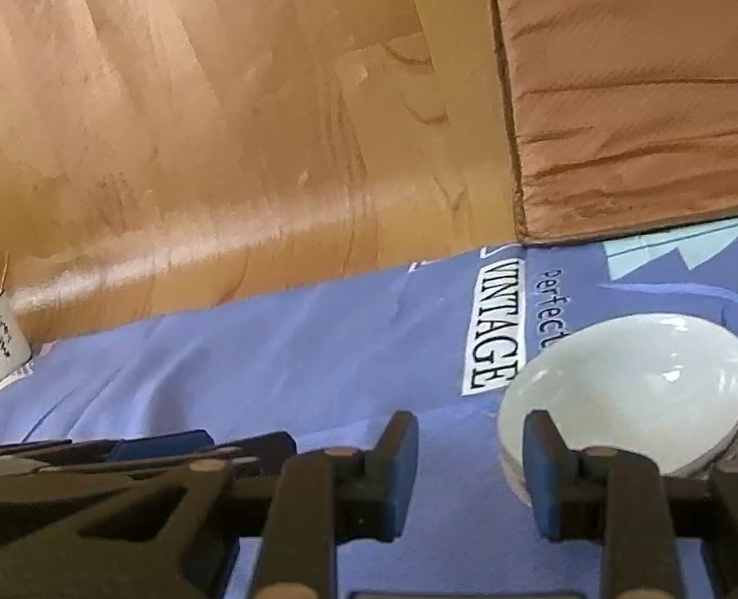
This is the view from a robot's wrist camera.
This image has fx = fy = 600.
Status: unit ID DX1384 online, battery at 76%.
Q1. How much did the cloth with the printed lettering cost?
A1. Can't tell from the photo

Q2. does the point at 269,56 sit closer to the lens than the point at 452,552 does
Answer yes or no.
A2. No.

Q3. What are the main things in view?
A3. White bowl, blue printed cloth, wood-grain surface, brown padded item, dark gripper

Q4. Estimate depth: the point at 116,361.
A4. Approximately 0.536 meters.

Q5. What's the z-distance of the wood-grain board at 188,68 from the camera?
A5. Approximately 0.549 meters.

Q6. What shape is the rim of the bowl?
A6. The rim of the bowl is round, looking oval from this angle.

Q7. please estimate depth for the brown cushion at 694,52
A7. Approximately 0.423 meters.

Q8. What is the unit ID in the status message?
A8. DX1384

